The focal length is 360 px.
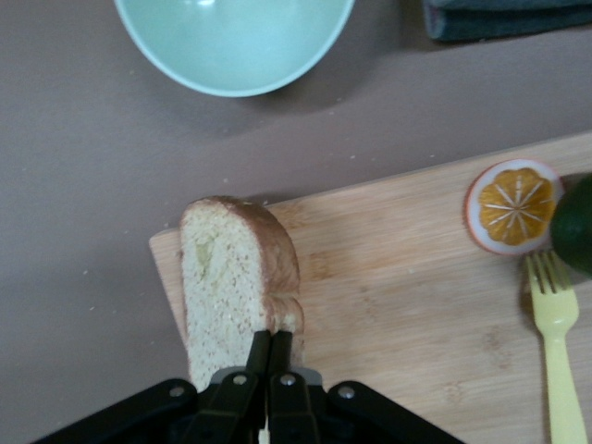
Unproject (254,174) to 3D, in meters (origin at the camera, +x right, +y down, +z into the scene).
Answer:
(-0.029, -0.033, 0.241)

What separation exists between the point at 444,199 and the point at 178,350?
0.723 ft

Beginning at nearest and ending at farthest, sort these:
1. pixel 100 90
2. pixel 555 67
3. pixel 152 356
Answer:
pixel 555 67
pixel 100 90
pixel 152 356

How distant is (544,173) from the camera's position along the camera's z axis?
209mm

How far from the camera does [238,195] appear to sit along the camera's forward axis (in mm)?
245

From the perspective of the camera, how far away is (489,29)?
0.668 feet

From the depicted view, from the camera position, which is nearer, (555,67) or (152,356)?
(555,67)

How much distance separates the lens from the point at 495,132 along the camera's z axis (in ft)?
0.730

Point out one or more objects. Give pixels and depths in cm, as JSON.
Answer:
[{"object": "orange slice", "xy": [511, 204], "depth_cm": 21.4}, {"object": "yellow fork", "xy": [558, 351], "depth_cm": 23.2}]

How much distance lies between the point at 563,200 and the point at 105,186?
28.5cm

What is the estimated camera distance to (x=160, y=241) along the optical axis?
0.798ft

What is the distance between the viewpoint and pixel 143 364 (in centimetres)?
27.9

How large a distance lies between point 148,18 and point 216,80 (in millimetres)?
47

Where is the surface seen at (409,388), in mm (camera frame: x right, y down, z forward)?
(78, 116, 250)

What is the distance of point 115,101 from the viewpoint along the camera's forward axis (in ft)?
0.786

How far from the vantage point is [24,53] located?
0.238 meters

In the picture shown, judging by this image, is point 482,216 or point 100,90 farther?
point 100,90

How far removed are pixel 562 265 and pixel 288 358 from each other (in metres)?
0.189
